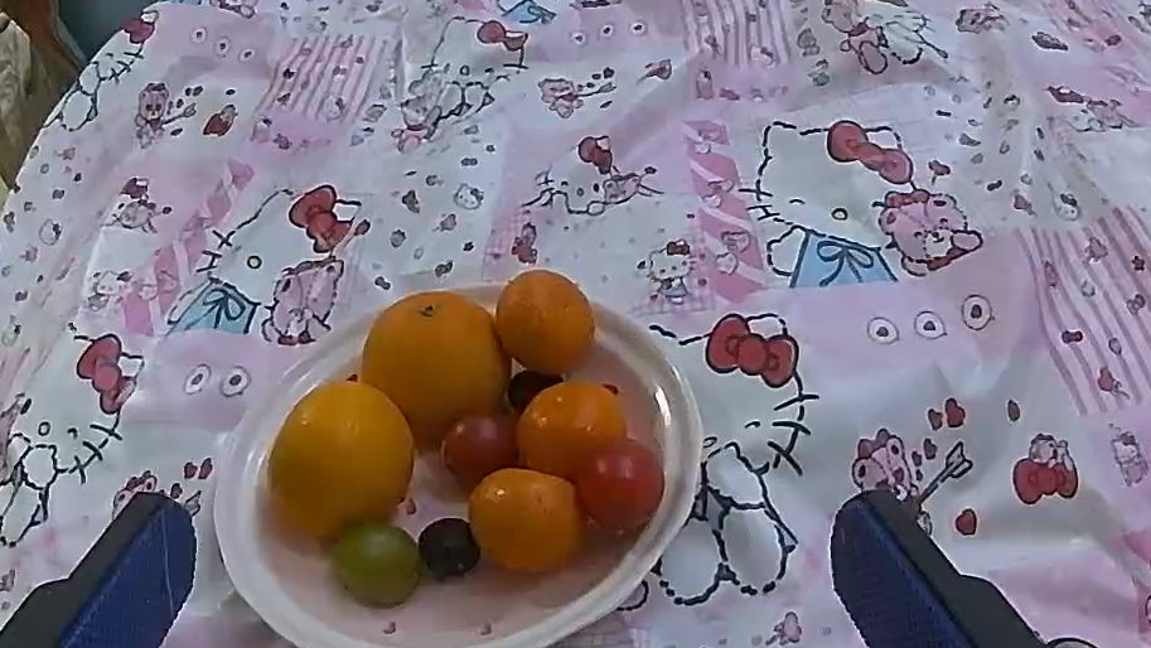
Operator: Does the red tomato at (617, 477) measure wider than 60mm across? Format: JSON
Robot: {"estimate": false}
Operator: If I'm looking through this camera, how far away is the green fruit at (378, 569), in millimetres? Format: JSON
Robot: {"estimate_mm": 272}
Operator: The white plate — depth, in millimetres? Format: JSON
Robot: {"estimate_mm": 261}
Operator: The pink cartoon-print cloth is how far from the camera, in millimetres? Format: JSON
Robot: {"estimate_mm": 322}
